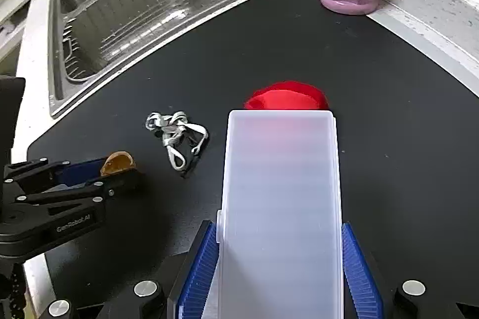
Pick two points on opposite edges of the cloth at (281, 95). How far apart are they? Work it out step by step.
True size: about 5.7 cm
Endpoints: (251, 95), (324, 95)
Apparent size = 324 - 251 = 73 px
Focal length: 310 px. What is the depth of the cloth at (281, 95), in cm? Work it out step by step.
Distance from the camera = focal length * true size / apparent size = 310 * 5.7 / 73 = 24.2 cm
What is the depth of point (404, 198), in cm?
22.2
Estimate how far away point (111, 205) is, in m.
0.251
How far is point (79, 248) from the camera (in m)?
0.233
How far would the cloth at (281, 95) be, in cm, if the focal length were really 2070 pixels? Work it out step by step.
Distance from the camera = focal length * true size / apparent size = 2070 * 5.7 / 73 = 161.6 cm
